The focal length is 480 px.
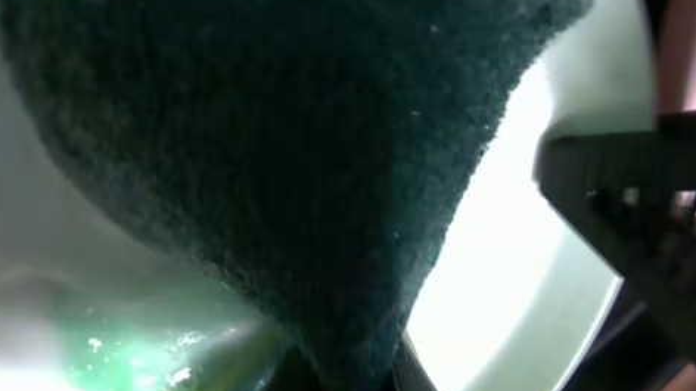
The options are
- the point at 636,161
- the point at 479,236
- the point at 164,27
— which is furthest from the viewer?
the point at 479,236

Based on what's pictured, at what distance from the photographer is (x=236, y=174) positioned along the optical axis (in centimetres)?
7.3

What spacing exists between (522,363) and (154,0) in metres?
0.14

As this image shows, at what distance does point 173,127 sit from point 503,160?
0.257ft

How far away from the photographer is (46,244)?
0.293ft

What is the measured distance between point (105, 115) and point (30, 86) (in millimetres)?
13

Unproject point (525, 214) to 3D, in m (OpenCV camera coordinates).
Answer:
(0.047, 0.005, 0.127)

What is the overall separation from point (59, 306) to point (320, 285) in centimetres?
5.8

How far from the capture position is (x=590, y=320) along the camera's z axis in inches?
5.36

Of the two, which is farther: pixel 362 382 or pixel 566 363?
pixel 566 363

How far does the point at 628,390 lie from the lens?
0.635 ft

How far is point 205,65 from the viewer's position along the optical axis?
0.220 ft

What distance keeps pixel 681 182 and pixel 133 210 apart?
103 millimetres

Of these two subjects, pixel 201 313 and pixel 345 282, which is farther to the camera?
pixel 201 313

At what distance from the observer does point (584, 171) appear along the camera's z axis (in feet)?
0.37

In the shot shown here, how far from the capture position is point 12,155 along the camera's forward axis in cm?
8.0

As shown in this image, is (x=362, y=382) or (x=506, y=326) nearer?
(x=362, y=382)

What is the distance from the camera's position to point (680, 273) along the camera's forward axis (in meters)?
0.09

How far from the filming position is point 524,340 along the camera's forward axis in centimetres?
14.6

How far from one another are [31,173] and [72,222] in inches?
0.46

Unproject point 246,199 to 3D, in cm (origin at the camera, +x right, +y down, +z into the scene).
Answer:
(-1.5, 0.1, 7.4)

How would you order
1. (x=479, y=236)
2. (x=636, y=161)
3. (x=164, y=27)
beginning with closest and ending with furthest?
1. (x=164, y=27)
2. (x=636, y=161)
3. (x=479, y=236)

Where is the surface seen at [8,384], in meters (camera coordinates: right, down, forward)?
(-0.070, 0.039, 0.098)
